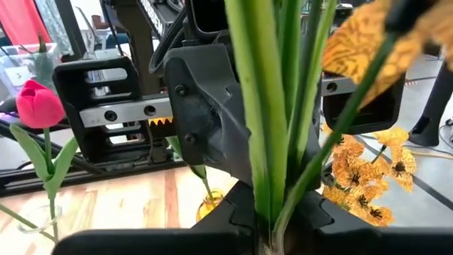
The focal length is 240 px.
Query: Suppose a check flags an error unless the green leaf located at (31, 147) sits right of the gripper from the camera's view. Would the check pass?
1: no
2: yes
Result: 1
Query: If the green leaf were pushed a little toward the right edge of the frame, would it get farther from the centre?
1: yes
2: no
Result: 2
